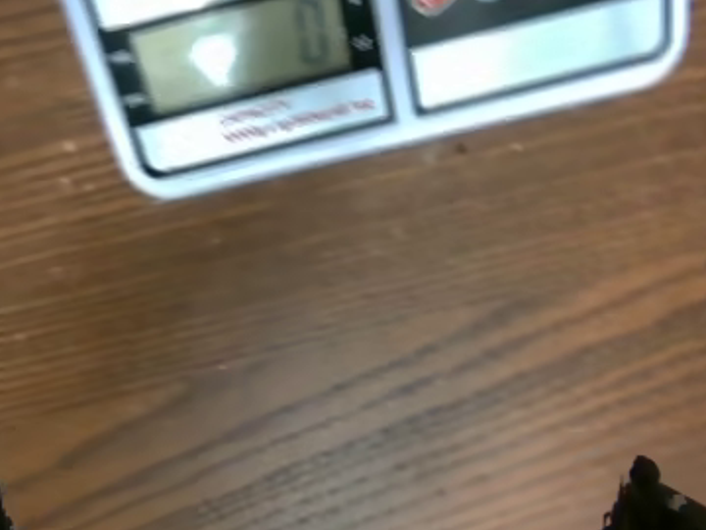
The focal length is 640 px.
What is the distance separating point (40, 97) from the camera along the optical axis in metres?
0.175

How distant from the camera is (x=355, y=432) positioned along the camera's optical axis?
209mm

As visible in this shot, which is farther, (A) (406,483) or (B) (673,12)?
(A) (406,483)

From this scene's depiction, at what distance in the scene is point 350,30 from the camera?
6.33 inches

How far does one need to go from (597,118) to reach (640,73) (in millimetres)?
19

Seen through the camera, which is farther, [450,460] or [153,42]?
[450,460]

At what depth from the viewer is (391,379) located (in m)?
0.205

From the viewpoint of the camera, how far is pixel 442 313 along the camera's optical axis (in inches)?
7.92

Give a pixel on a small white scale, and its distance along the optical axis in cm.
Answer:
[377, 38], 16.2 cm

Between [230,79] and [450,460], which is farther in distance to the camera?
[450,460]

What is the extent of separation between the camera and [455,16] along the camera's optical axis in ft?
0.532

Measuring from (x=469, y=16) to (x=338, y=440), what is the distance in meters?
0.133

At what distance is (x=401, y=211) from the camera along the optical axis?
19.2 cm

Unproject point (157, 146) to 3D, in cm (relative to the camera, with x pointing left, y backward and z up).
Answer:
(5.1, -16.5, 3.1)

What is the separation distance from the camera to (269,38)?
159 millimetres

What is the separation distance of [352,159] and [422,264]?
0.038 m

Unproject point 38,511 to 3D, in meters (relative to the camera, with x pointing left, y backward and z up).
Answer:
(0.107, -0.208, -0.084)

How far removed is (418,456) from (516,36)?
0.133 m
